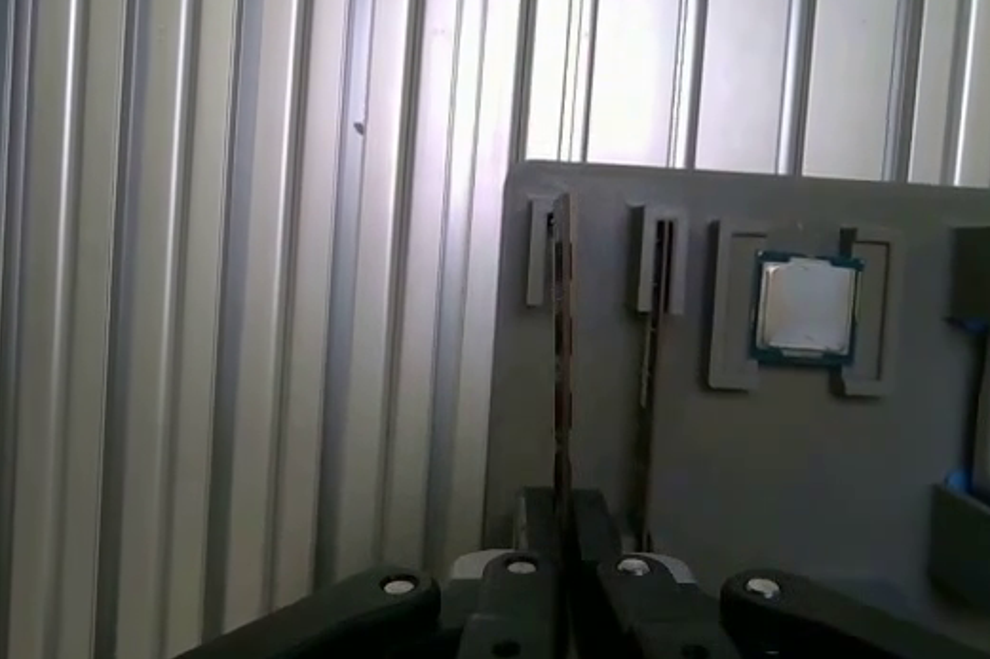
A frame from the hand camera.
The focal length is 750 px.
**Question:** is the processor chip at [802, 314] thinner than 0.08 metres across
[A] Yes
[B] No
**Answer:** [A]

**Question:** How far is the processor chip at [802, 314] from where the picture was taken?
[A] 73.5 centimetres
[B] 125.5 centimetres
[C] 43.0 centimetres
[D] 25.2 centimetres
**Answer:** [D]

